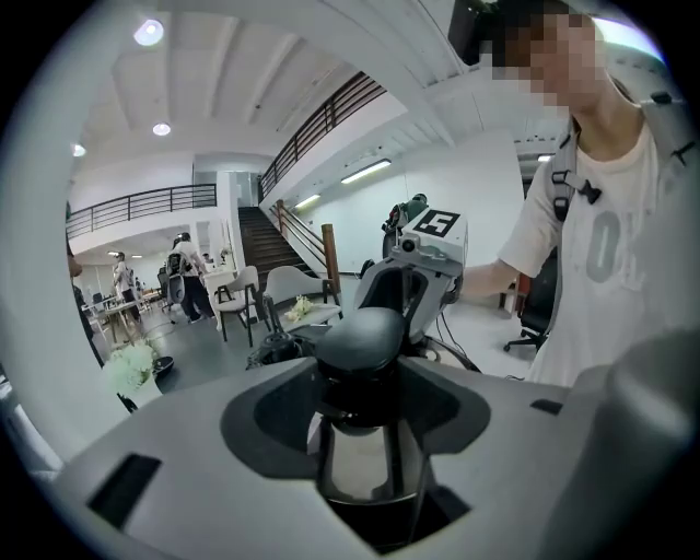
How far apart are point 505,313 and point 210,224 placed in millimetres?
6701

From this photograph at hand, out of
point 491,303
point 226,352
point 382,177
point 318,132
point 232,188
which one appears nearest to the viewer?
point 226,352

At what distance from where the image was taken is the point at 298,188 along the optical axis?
147.74 inches

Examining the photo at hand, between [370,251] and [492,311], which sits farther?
[370,251]

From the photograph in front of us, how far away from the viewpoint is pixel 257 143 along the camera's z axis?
4637 millimetres

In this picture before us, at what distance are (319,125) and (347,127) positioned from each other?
1097mm

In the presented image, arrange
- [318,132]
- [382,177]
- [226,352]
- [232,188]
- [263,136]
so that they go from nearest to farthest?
[226,352], [232,188], [318,132], [382,177], [263,136]

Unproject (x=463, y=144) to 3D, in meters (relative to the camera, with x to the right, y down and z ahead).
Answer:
(1.834, -2.256, 2.067)

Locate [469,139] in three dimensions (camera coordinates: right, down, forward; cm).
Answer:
(192.5, -232.5, 196.2)

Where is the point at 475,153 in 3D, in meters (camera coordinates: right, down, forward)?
(1.978, -2.044, 1.992)

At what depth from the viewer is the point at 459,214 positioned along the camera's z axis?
0.192m

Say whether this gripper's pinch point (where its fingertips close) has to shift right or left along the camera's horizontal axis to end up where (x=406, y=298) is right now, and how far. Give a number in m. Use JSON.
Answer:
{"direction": "right", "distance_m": 0.065}

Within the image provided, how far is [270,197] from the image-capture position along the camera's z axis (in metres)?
4.407

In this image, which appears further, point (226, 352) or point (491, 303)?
point (491, 303)

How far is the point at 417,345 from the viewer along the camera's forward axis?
0.144m

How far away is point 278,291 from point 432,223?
121.2 cm

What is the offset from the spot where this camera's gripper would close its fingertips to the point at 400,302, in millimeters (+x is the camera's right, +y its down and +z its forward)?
(57, -17, 122)

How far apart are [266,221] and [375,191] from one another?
3.410 meters

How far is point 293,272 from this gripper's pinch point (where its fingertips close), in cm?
134.5

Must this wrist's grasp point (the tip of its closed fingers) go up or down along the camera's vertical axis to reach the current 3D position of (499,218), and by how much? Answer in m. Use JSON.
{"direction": "up", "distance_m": 0.989}

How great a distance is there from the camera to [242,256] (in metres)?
1.942

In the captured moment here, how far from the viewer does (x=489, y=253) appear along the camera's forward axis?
7.515 ft

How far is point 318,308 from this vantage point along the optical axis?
3.892 feet

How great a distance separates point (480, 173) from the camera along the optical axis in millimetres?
2047

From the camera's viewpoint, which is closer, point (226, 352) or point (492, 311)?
point (226, 352)

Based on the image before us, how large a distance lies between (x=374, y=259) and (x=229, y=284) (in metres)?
2.990

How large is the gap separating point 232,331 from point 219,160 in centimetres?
627.1
